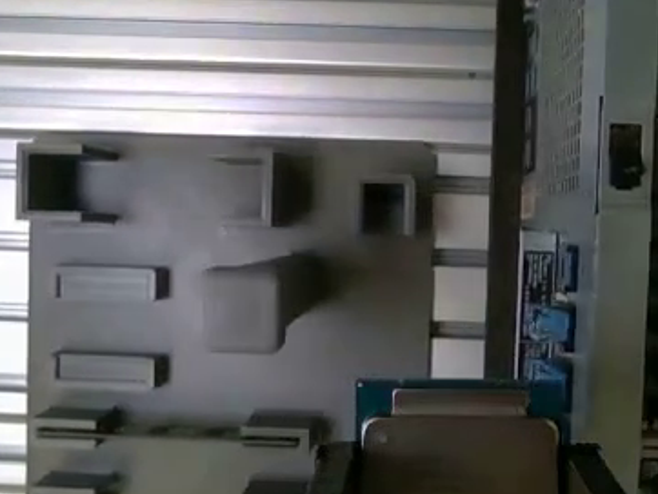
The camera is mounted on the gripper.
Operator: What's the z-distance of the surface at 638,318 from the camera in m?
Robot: Approximately 0.209 m.
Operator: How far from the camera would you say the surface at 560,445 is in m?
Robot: Approximately 0.153 m.
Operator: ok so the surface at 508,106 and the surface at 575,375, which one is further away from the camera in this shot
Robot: The surface at 508,106.
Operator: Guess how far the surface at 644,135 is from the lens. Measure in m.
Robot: Approximately 0.208 m.
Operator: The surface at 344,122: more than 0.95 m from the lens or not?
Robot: No.
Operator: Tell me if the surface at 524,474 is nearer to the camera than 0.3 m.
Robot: Yes.
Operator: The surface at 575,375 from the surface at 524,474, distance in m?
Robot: Approximately 0.089 m.
